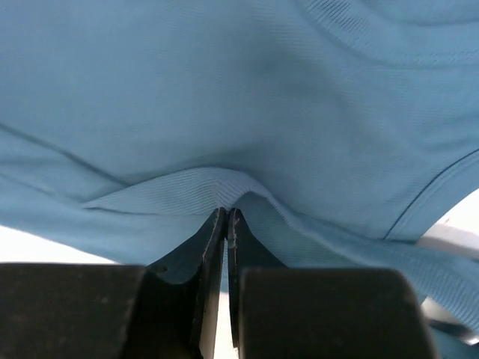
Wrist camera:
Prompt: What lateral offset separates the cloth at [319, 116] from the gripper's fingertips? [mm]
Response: Maybe 51 millimetres to the right.

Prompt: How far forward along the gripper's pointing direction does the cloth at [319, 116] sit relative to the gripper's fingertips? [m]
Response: 0.052 metres along the approach axis.

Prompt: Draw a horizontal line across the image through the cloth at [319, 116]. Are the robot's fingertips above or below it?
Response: The robot's fingertips appear below the cloth at [319, 116] in the image.

